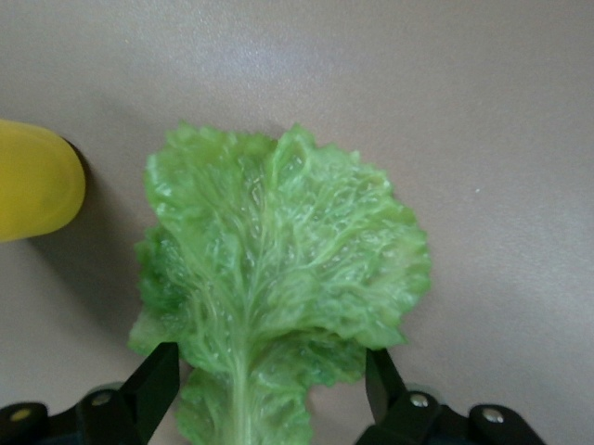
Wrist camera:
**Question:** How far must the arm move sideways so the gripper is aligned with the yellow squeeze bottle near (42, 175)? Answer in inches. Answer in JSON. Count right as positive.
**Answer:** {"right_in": -3.3}

